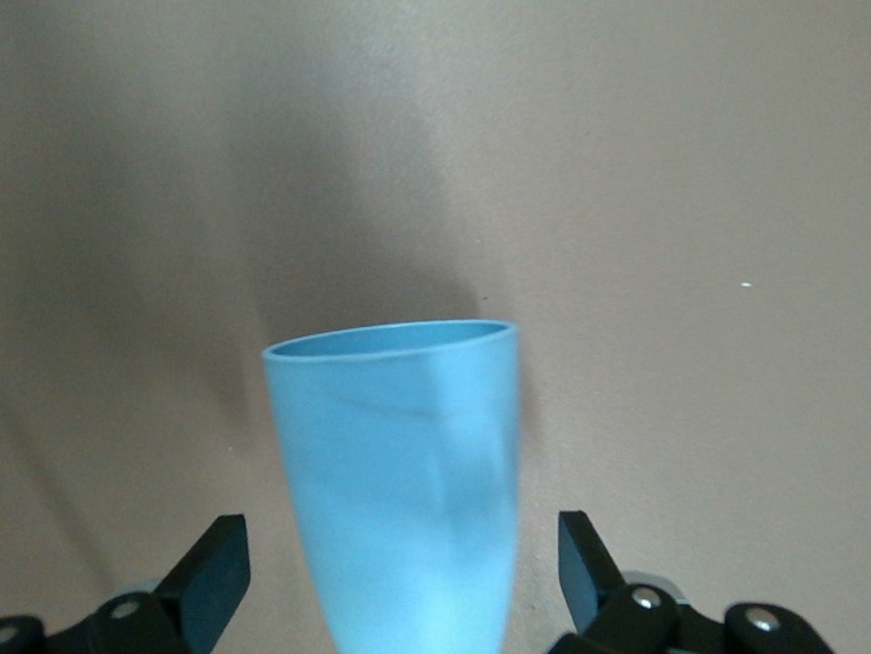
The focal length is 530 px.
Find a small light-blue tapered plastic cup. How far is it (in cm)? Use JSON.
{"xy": [398, 416], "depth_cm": 15.3}
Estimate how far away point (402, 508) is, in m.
0.15
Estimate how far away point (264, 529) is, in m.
0.20
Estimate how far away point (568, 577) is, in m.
0.14
